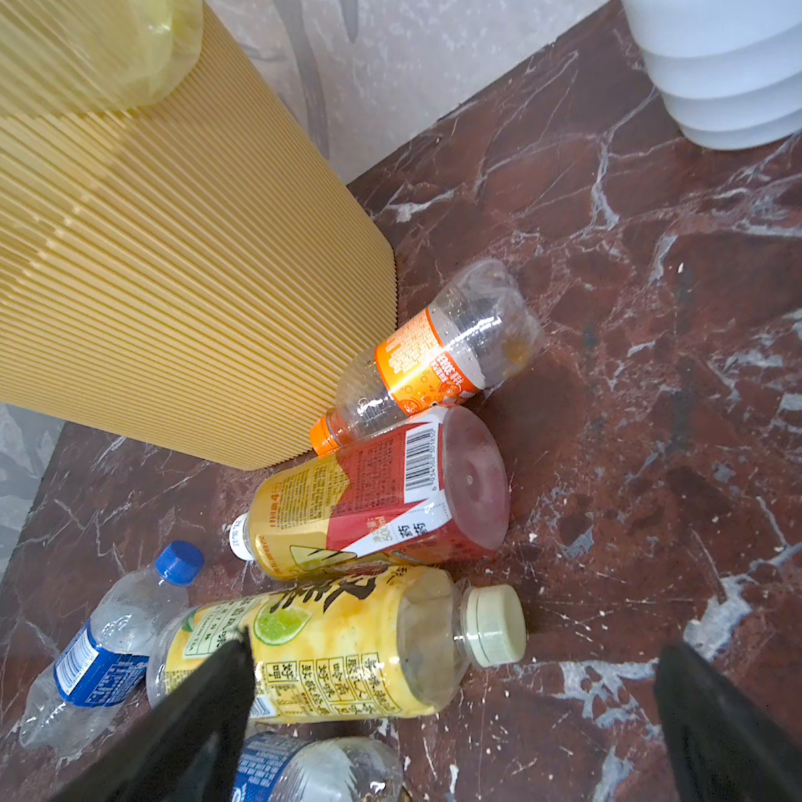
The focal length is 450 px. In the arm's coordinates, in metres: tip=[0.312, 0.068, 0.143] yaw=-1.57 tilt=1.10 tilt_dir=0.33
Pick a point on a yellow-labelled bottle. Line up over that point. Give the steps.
Yellow-labelled bottle: at (365, 644)
Going straight down, the gripper lands at: (613, 674)
Offset right in the image: about -0.091 m
Offset up in the image: about 0.012 m
Image right, in the arm's axes = (cos(yaw), sin(yaw)) = (cos(-1.57), sin(-1.57)) = (0.001, -1.000)
Image up, in the arm's axes = (-sin(yaw), cos(yaw)) = (1.000, 0.001)
Move = offset right * image right + offset up * image up = -0.091 * (0.001, -1.000) + 0.012 * (1.000, 0.001) = (0.012, 0.091) m
New position = tip + move = (0.312, 0.068) + (0.012, 0.091) = (0.324, 0.159) m
Distance to move = sqrt(0.012^2 + 0.091^2) = 0.092 m
Lined up before moving (within 0.02 m)? 0.092 >= 0.02, so no
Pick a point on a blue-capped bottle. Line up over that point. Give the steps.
Blue-capped bottle: at (79, 692)
Going straight down, the gripper lands at: (613, 674)
Offset right in the image: about -0.363 m
Offset up in the image: about -0.003 m
Image right, in the arm's axes = (cos(yaw), sin(yaw)) = (cos(-1.57), sin(-1.57)) = (0.001, -1.000)
Image up, in the arm's axes = (-sin(yaw), cos(yaw)) = (1.000, 0.001)
Move = offset right * image right + offset up * image up = -0.363 * (0.001, -1.000) + (-0.003) * (1.000, 0.001) = (-0.003, 0.363) m
New position = tip + move = (0.312, 0.068) + (-0.003, 0.363) = (0.309, 0.431) m
Distance to move = sqrt((-0.003)^2 + 0.363^2) = 0.363 m
Lined up before moving (within 0.02 m)? 0.363 >= 0.02, so no
